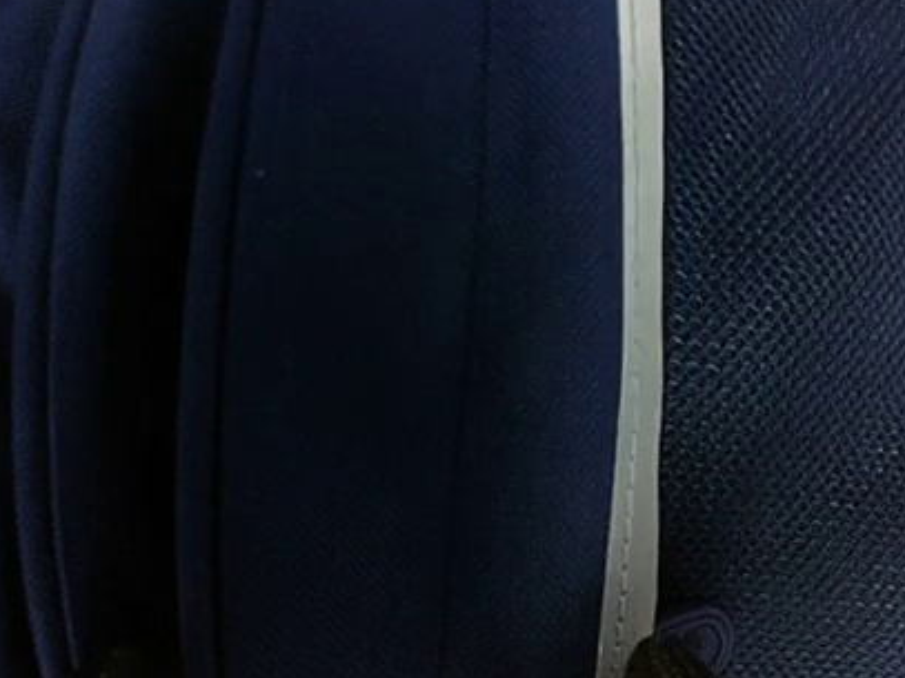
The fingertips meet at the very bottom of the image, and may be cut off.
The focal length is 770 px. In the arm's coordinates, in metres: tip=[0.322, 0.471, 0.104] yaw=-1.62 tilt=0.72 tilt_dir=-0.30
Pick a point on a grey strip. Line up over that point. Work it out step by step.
Grey strip: at (630, 581)
Going straight down, the gripper lands at: (421, 675)
Offset right in the picture ≈ 0.024 m
Offset up in the picture ≈ 0.013 m
Picture right, in the arm's axes = (cos(yaw), sin(yaw)) = (cos(-1.62), sin(-1.62)) = (-0.049, -0.999)
Picture up, in the arm's axes = (-sin(yaw), cos(yaw)) = (0.999, -0.049)
Move = offset right × picture right + offset up × picture up = 0.024 × (-0.049, -0.999) + 0.013 × (0.999, -0.049) = (0.012, -0.025) m
Goal = tip + move = (0.322, 0.471) + (0.012, -0.025) = (0.334, 0.446) m
Length of the move = √(0.012² + (-0.025)²) = 0.028 m
Lined up to begin with (within 0.02 m)? 0.028 ≥ 0.02, so no
